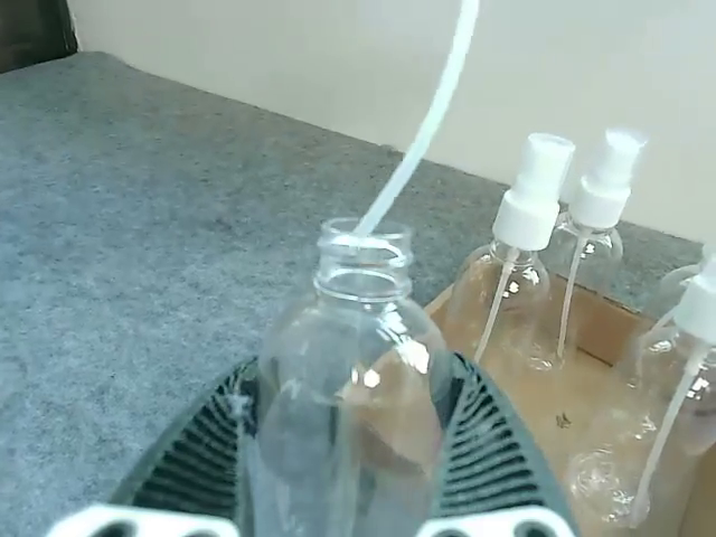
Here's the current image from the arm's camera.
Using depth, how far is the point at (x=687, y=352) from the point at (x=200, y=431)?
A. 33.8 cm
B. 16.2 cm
B.
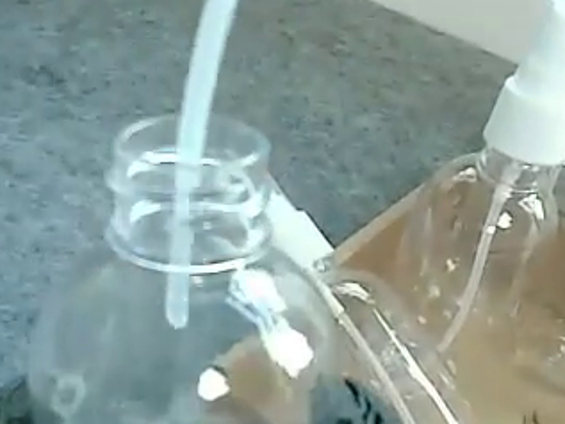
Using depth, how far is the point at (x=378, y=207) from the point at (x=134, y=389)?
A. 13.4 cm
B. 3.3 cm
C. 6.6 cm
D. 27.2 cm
D.
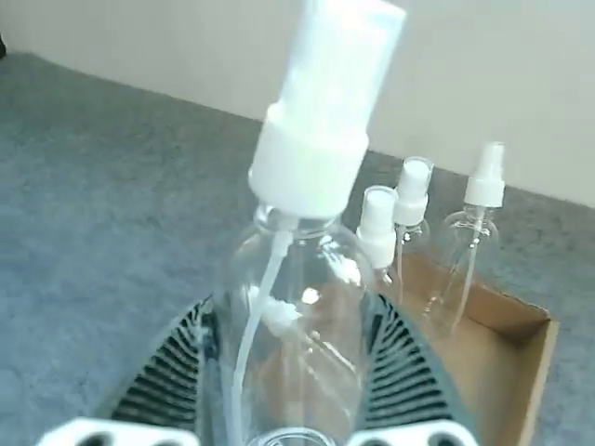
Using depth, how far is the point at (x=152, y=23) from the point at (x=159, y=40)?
1.9 cm
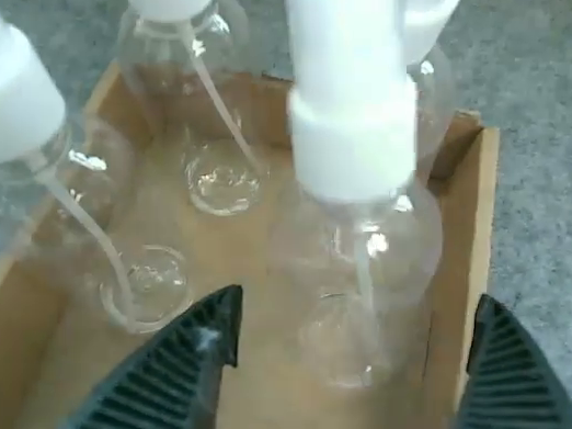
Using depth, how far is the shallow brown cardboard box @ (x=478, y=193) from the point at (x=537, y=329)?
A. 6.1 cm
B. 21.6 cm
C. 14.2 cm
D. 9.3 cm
A.
